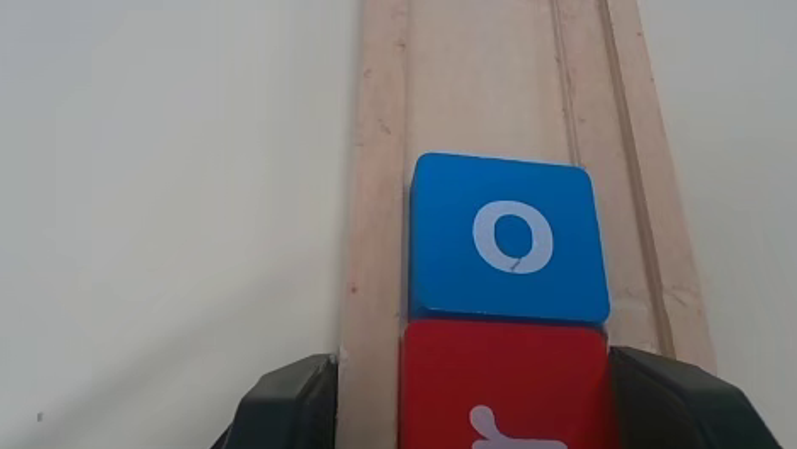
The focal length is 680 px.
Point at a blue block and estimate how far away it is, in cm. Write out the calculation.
Position in the image: (503, 228)
Edges: (410, 234), (600, 242)
Size in the image = √((600 − 410)² + (242 − 234)²) = 190 px
True size ≈ 3.3 cm
Depth = focal length × true size / size in the image = 680 × 3.3 / 190 = 11.8 cm
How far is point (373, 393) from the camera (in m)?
0.10
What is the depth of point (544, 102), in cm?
14.6
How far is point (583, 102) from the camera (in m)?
0.14
